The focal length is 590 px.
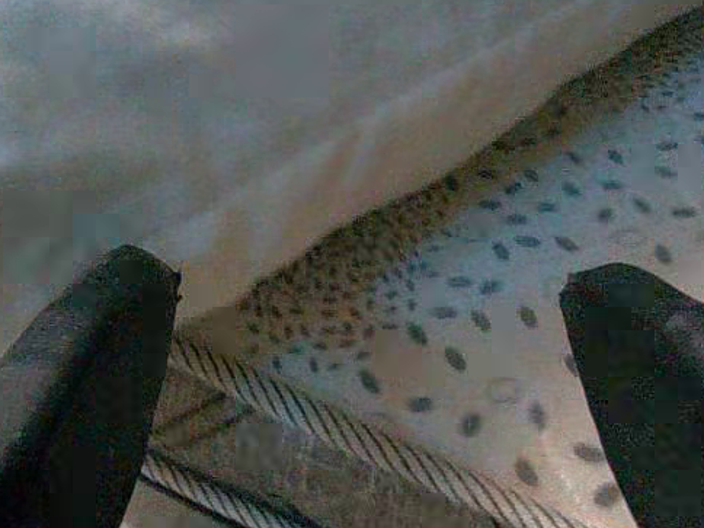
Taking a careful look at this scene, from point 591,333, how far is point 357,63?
0.230ft

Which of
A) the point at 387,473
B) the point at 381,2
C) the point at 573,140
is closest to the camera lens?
the point at 381,2

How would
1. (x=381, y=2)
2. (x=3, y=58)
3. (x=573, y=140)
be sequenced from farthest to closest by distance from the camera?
(x=573, y=140), (x=381, y=2), (x=3, y=58)

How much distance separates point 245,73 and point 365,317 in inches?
4.34

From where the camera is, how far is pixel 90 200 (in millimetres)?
102

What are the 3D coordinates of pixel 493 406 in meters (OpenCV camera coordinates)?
(0.042, 0.042, 0.176)

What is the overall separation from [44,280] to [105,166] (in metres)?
0.03

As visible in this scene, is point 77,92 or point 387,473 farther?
point 387,473

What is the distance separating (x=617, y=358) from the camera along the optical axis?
87 mm

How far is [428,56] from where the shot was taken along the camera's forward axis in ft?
0.45

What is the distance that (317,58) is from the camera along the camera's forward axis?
116 millimetres

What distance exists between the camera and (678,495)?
74mm

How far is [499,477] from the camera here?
168 millimetres

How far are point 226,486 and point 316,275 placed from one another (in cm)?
8.0

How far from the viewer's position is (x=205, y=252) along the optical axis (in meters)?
0.13

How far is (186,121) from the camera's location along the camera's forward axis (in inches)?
4.17

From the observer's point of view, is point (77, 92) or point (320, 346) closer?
point (77, 92)

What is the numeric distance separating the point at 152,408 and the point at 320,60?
0.07 meters

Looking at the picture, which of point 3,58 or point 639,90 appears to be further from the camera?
point 639,90

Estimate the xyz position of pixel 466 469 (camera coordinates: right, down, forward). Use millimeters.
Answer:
(32, 58, 169)

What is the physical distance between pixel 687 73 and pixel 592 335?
21.1 cm

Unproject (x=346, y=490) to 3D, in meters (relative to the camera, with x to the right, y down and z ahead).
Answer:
(-0.002, 0.071, 0.186)

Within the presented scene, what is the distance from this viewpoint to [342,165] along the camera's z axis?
0.14 meters
